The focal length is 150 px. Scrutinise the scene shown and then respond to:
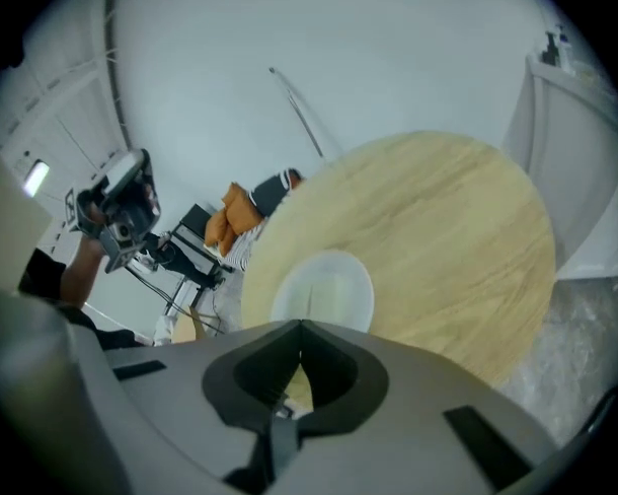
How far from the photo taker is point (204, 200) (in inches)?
70.08

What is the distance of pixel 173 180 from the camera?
1.615 metres

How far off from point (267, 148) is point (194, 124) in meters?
0.683

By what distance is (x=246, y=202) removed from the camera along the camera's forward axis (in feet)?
4.379

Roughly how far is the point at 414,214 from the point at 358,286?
0.387 feet

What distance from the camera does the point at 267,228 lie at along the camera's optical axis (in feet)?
1.404

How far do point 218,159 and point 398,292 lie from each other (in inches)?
58.50

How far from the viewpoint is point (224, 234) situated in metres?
1.490

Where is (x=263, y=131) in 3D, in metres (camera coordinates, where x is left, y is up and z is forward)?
(0.264, 0.687, 0.756)

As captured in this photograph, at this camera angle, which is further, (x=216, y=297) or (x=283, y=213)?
(x=216, y=297)

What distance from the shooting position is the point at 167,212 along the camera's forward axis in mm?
1653

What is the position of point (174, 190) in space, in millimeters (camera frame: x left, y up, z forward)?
(1928, 826, 1694)

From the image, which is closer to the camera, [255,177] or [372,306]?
[372,306]

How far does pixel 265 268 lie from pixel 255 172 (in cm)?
103.8

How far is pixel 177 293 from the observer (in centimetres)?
174.3

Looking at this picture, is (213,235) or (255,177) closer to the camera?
(255,177)

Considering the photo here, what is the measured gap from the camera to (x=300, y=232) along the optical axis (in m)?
0.310

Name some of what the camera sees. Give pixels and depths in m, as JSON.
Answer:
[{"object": "table", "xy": [448, 223], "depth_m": 0.138}, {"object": "plate", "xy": [324, 287], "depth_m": 0.198}]
